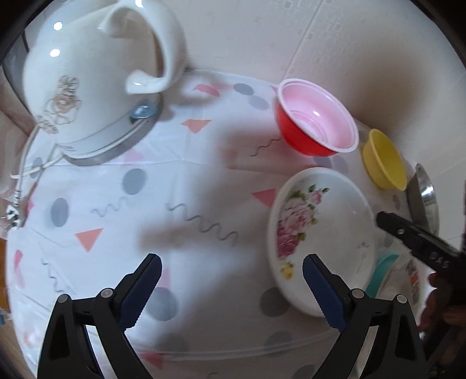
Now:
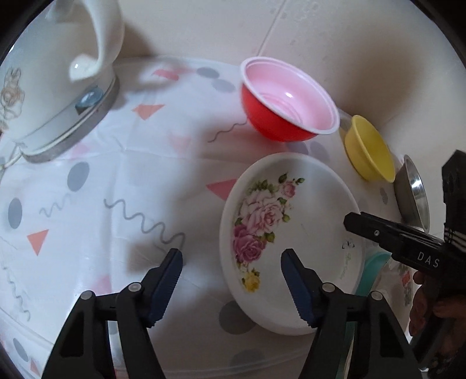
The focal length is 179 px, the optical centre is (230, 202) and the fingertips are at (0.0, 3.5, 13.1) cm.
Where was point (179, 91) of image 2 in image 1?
[222, 106]
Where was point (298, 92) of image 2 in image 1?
[324, 111]
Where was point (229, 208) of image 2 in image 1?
[274, 214]
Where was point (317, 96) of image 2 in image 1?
[340, 116]
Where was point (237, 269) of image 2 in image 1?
[278, 261]
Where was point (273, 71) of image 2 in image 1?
[304, 91]
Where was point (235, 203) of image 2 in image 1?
[278, 210]
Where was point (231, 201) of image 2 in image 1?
[276, 208]
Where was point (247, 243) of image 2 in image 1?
[285, 240]
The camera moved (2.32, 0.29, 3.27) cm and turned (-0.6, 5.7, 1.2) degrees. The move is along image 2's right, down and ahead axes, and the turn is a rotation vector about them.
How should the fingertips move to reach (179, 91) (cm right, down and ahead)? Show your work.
Same point in image 1: (222, 106)
Lens distortion: too large to triangulate
Estimated depth ≈ 16.5 cm
Right of the camera ≈ -5.7 cm
Down from the camera ≈ -12.3 cm
Offset = (right, down, depth) - fingertips = (-5.7, -12.3, 16.5) - (0.0, 3.5, 13.1) = (-5.7, -15.8, 3.4) cm
Between the fingers? no
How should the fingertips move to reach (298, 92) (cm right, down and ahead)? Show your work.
Same point in image 1: (324, 111)
Lens distortion: too large to triangulate
Estimated depth ≈ 18.0 cm
Right of the camera ≈ 8.3 cm
Down from the camera ≈ -13.6 cm
Offset = (right, down, depth) - fingertips = (8.3, -13.6, 18.0) - (0.0, 3.5, 13.1) = (8.3, -17.1, 4.9) cm
Between the fingers? no
